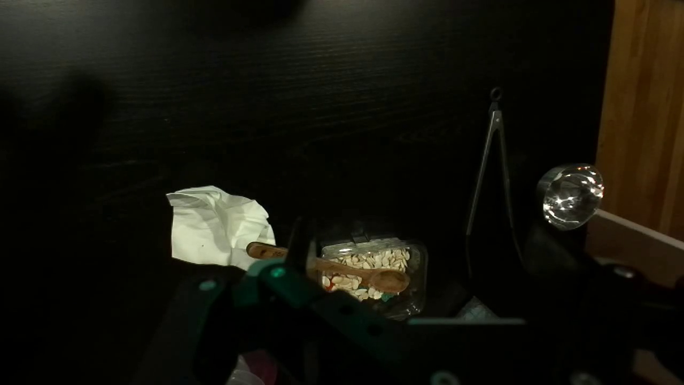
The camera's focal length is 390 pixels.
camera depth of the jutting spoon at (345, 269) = 62.2 cm
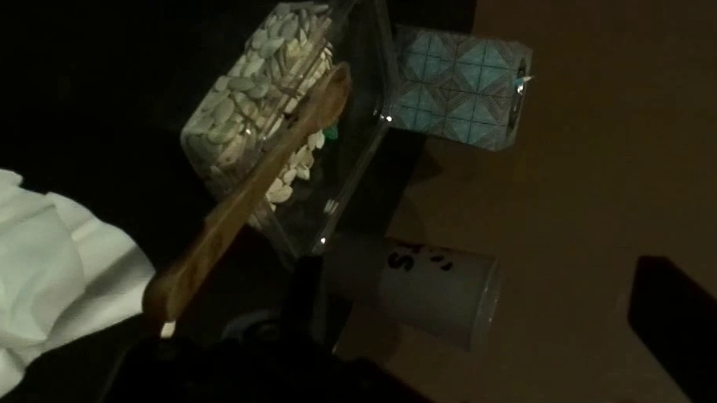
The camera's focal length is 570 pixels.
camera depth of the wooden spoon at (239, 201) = 25.5 cm
